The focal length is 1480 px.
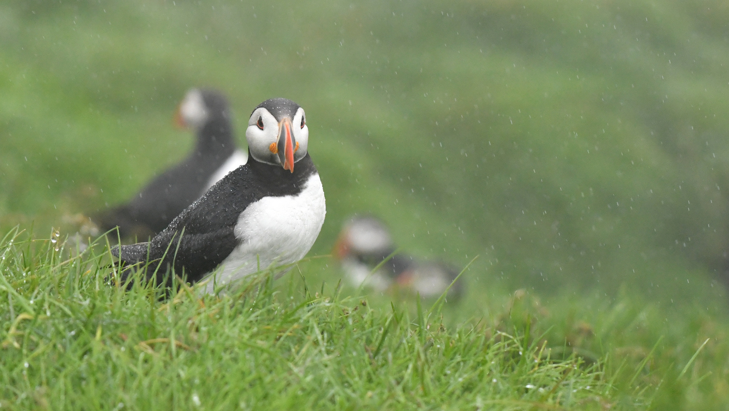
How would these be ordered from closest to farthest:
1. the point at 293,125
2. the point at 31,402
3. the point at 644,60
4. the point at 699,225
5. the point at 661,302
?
the point at 31,402
the point at 293,125
the point at 661,302
the point at 699,225
the point at 644,60

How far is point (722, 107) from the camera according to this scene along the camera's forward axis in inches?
1032

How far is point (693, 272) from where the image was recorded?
2255 cm

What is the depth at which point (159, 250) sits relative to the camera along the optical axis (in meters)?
7.29

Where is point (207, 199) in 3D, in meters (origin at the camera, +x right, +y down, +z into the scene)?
(-0.77, -0.03, 7.28)

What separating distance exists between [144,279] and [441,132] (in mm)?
19685

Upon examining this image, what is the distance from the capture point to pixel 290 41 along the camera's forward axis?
30.2 metres

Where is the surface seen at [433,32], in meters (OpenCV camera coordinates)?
(1.39, -3.49, 30.01)

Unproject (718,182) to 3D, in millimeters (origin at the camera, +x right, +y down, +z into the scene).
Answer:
(5831, -380, 24413)

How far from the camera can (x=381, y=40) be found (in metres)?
30.1

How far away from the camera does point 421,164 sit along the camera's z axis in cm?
2477

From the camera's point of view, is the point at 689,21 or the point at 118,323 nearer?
the point at 118,323

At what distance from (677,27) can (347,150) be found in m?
11.0

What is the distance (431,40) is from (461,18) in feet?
3.24

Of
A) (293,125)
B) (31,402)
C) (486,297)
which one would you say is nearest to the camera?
(31,402)

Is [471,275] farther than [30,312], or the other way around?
[471,275]

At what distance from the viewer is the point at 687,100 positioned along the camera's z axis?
2698 centimetres

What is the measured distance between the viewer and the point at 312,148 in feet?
73.7

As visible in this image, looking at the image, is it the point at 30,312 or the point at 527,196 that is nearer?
the point at 30,312

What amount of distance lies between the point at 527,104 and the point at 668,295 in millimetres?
5067

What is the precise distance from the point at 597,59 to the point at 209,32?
7.62 m

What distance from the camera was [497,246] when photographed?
22642 millimetres

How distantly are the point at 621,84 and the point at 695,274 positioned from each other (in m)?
5.97
